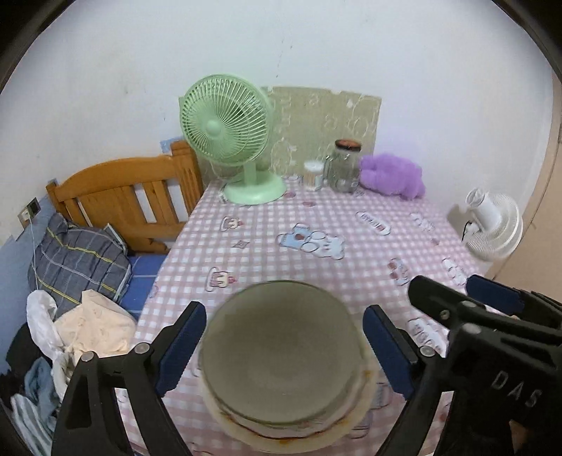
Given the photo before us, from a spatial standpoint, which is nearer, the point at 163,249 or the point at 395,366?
the point at 395,366

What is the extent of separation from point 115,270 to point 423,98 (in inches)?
48.86

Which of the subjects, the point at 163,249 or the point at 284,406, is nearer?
the point at 284,406

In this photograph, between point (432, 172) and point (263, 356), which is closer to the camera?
point (263, 356)

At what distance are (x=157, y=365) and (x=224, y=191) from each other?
55.1cm

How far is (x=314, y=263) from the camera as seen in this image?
0.388m

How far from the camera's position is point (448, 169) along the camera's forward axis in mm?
595

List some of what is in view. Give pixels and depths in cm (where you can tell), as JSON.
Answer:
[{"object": "white fan", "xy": [492, 224]}, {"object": "glass jar", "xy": [344, 164]}, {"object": "pink checked tablecloth", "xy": [316, 245], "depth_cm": 42.3}, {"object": "small cup", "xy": [312, 173], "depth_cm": 54.7}, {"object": "purple plush", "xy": [393, 175], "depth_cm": 54.4}, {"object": "green-rimmed bowl", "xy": [281, 354], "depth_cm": 14.7}]

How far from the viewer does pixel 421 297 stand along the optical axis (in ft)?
0.322

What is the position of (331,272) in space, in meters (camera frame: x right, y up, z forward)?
(0.084, -0.047, 0.374)

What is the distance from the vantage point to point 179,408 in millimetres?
197

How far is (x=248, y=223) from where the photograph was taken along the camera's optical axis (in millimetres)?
474

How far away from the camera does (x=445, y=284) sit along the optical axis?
339 mm

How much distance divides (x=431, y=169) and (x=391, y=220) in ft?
1.160

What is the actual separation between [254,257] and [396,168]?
0.474 m

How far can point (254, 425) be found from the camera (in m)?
0.156

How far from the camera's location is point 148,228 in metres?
0.782

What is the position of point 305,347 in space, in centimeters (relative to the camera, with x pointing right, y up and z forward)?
(1.7, -7.8, 15.0)
